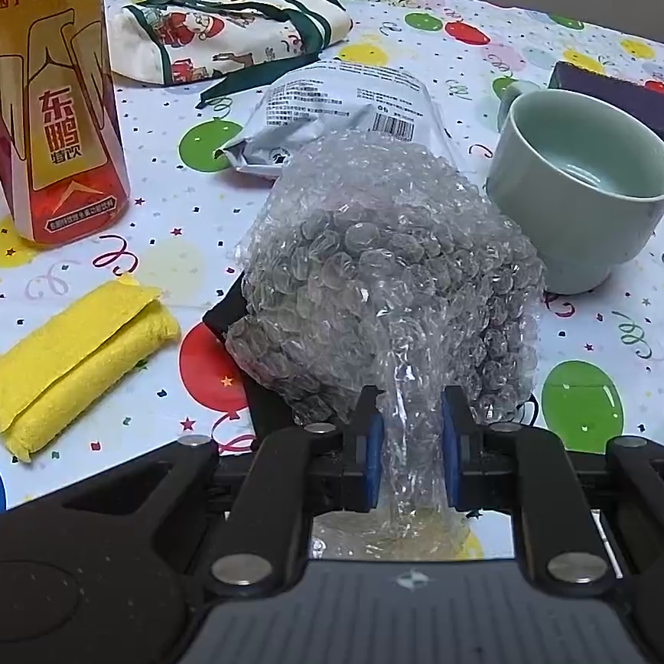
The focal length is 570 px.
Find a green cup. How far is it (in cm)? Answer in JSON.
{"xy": [581, 187], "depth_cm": 21.7}
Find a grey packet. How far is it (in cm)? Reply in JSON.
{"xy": [340, 114], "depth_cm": 28.4}
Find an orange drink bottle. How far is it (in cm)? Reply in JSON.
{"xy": [38, 60], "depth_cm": 17.4}
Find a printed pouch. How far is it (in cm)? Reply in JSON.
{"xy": [233, 26], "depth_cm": 35.1}
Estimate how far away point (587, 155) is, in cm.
28.6
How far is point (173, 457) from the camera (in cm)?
8.5
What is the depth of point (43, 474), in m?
0.165
